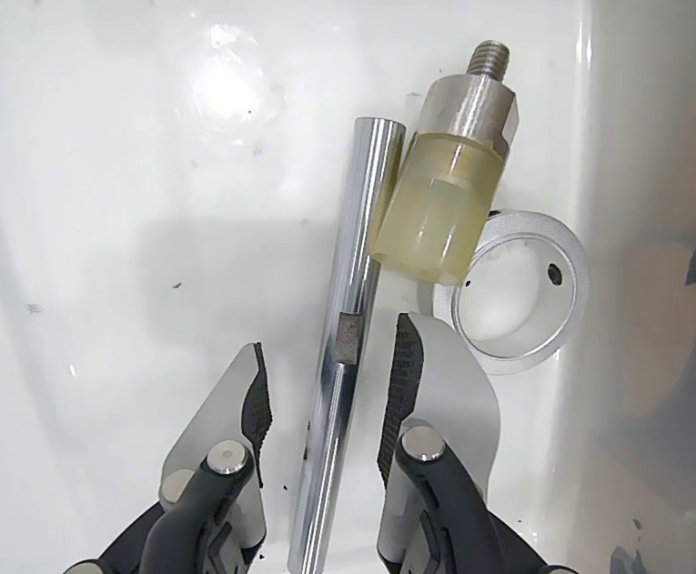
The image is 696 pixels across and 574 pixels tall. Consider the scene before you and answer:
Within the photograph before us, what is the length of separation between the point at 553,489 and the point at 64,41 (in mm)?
217

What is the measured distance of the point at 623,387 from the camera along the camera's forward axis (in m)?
0.14

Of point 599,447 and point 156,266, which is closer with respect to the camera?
point 156,266

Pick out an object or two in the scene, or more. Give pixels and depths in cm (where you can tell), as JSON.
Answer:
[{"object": "threaded metal stud", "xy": [448, 175], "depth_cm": 11.4}, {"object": "shiny steel rod", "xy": [341, 327], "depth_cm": 13.3}, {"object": "silver ring", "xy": [519, 295]}]

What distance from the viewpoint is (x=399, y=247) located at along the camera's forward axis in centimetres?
12.0

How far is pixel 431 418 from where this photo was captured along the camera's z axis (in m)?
0.10

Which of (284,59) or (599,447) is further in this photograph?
(599,447)

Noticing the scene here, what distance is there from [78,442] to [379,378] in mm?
100

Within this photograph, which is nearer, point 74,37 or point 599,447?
point 74,37

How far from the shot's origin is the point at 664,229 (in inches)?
4.88

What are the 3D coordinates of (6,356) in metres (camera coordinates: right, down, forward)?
(-0.104, 0.021, 0.128)

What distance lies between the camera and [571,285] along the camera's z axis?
0.14 meters

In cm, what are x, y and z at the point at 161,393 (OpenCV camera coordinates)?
(-6.2, 3.5, 13.7)

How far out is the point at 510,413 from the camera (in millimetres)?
158

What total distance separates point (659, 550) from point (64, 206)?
8.06 inches

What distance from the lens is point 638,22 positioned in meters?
0.13

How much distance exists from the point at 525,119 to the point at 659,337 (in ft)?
0.25

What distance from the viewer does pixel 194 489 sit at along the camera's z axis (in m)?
0.08
